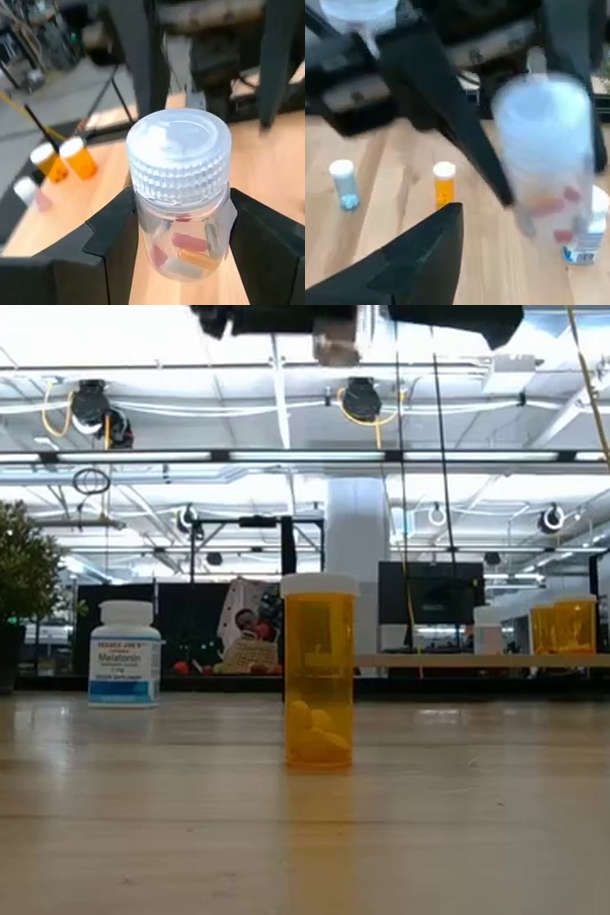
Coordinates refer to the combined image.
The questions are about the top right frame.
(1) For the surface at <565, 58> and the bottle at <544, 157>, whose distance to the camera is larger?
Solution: The surface at <565, 58>.
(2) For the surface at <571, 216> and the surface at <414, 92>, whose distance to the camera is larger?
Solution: The surface at <414, 92>.
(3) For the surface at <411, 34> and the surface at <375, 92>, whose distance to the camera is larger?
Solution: The surface at <375, 92>.
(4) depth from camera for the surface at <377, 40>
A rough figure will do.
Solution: 162 mm.
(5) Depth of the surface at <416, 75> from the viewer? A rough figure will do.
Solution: 153 mm.
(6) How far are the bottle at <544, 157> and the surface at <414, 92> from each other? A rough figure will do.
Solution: 74 mm.
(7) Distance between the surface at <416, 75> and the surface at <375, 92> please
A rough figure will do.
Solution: 37 mm.
